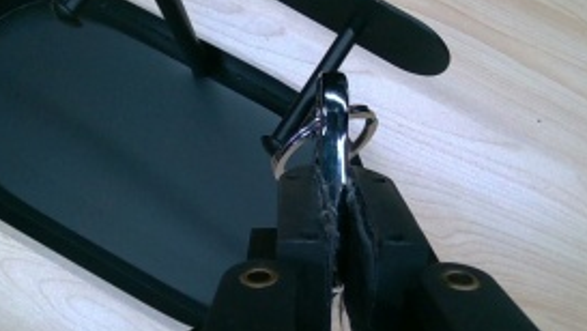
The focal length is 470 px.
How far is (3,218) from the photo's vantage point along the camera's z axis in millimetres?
301

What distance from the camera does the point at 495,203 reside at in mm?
307

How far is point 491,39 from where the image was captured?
326mm

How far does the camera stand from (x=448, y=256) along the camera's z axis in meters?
0.301

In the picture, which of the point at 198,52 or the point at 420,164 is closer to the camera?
the point at 198,52

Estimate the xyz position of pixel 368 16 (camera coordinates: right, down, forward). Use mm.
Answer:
(19, -37, 118)

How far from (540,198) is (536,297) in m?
0.065

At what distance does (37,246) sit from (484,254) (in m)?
0.291

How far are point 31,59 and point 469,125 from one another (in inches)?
11.80

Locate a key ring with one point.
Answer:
[327, 140]

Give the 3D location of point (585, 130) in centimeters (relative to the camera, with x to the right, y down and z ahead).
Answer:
(19.8, -2.4, 31.6)

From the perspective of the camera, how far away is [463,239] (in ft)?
0.993

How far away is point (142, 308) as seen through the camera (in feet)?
0.962

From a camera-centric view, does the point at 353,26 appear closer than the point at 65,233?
Yes

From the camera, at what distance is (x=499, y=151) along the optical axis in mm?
313

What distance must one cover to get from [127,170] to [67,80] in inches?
2.95

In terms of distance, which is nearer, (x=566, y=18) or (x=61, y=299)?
(x=61, y=299)

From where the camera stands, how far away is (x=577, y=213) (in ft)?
1.006
